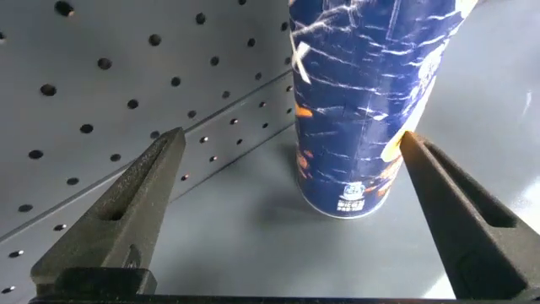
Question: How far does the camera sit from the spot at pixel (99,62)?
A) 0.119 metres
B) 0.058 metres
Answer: A

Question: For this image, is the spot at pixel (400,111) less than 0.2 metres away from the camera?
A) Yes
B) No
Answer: A

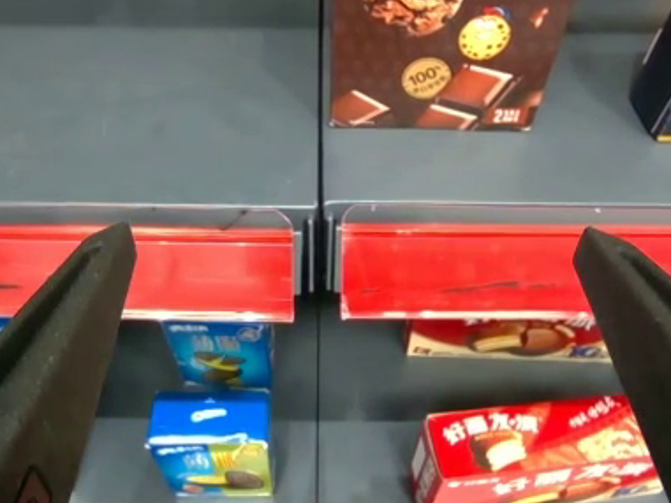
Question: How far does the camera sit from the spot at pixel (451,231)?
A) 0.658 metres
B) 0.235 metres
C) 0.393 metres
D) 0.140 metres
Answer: B

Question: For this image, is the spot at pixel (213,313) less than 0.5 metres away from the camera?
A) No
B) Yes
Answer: B

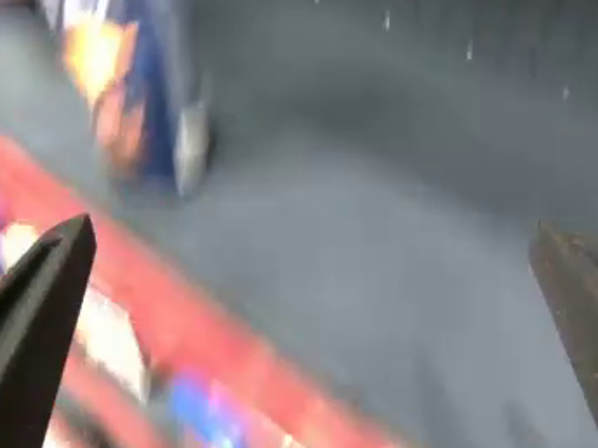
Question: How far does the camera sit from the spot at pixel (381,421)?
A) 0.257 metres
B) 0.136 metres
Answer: A

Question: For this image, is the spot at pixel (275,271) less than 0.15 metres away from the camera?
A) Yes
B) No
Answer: B

